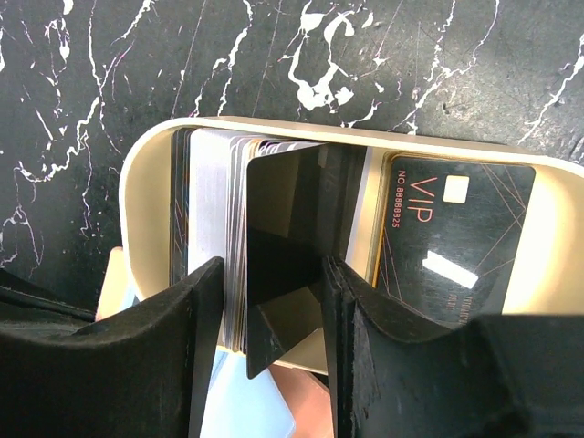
Input: Hey, the gripper's getting a bit close to the thin credit card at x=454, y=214 — which way should it scoot sideways to back off?
Output: left
Input: Please determine whether the tan tray at x=546, y=283 exceeds 5.9 cm in straight-line distance from the gripper's fingertips. Answer yes or no.
Output: yes
Input: in the photo, does the thin credit card have to go down or up to get to the tan tray at x=546, y=283?
Output: down
